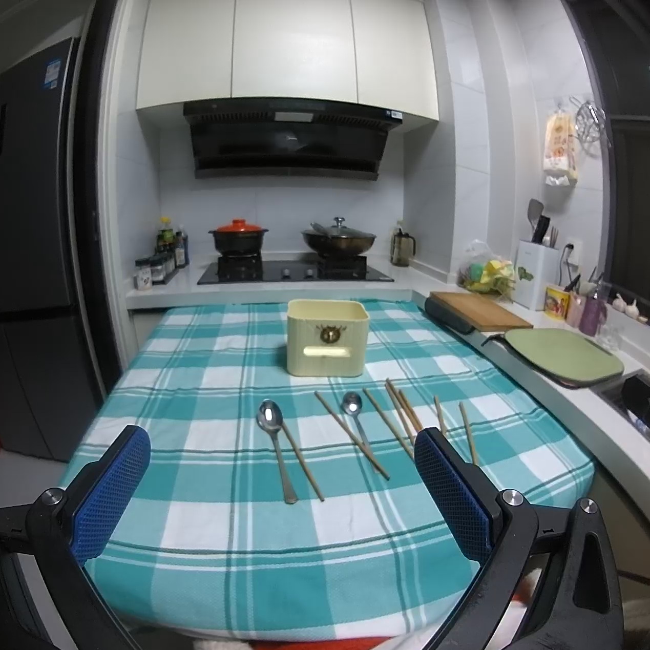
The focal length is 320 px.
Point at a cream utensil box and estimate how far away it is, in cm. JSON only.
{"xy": [327, 340], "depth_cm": 59.7}
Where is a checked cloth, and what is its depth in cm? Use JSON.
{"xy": [207, 551], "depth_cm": 27.8}
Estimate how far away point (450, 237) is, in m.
1.109
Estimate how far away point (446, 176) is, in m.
1.050
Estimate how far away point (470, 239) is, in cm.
109.3
